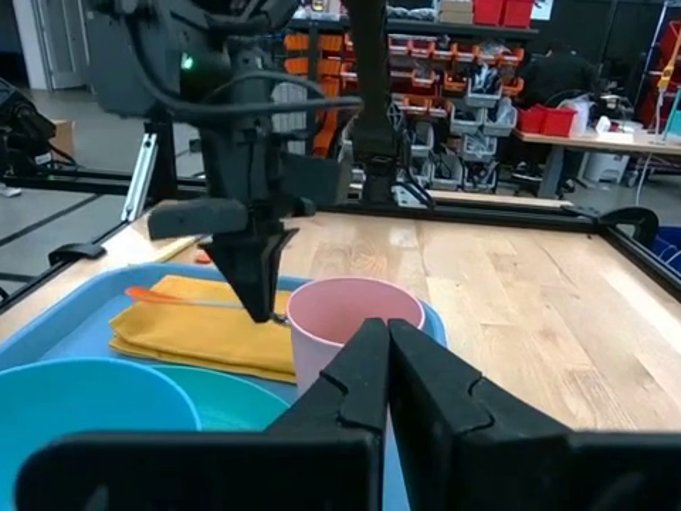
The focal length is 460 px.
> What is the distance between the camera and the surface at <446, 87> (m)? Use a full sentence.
The surface at <446, 87> sits 2.33 metres from the camera.
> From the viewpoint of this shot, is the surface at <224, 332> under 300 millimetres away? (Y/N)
N
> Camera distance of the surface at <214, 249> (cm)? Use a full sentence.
Looking through the camera, the surface at <214, 249> is about 34 centimetres away.
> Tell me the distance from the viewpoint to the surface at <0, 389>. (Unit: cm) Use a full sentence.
The surface at <0, 389> appears at a camera distance of 23 centimetres.
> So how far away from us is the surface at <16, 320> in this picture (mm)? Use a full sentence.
From the viewpoint of this photo, the surface at <16, 320> is 422 millimetres away.
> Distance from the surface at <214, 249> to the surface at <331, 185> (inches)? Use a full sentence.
As the crow flies, the surface at <331, 185> to the surface at <214, 249> is 4 inches.
